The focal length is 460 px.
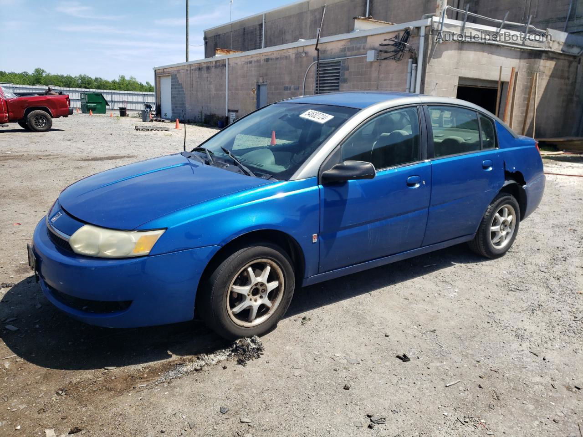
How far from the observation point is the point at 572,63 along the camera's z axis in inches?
664

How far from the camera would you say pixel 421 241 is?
3.99m

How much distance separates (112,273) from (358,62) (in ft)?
47.5

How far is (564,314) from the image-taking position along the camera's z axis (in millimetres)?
3660

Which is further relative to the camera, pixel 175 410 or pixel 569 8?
pixel 569 8

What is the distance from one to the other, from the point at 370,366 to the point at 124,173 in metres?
2.36

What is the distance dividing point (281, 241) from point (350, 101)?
1.44 meters

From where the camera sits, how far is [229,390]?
2.60m

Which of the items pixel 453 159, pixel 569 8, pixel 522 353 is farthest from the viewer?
pixel 569 8

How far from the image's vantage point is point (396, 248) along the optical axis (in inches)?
150

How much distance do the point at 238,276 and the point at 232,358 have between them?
52 cm

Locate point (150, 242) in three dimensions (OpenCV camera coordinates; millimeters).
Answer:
(-815, 139, 2652)

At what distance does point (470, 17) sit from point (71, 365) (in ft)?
78.3

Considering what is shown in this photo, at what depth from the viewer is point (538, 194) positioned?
5.10 metres

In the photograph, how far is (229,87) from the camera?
2486 centimetres

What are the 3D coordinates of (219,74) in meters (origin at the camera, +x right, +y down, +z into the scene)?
(-4.04, -8.12, 25.75)

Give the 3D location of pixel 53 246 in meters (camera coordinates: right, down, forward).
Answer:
(-1.50, 0.18, 2.88)

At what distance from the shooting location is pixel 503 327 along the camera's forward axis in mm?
3438

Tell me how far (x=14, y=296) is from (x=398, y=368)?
9.89ft

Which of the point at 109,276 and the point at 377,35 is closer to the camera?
the point at 109,276

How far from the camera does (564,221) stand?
20.8ft

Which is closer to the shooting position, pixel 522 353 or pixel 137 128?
pixel 522 353

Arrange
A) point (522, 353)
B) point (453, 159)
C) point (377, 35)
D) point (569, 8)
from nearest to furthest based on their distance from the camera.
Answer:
point (522, 353) → point (453, 159) → point (377, 35) → point (569, 8)
